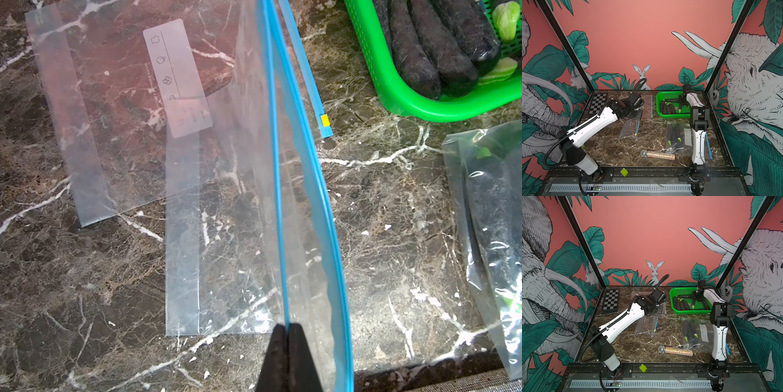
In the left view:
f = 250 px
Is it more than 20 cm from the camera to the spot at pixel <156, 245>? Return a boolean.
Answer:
true
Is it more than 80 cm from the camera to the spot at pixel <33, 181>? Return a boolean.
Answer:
false
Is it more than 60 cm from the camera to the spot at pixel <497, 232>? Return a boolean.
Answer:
false
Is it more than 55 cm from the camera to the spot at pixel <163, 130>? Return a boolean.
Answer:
false
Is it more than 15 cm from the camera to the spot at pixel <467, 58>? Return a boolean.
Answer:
true
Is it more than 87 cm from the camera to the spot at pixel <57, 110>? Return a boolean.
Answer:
false
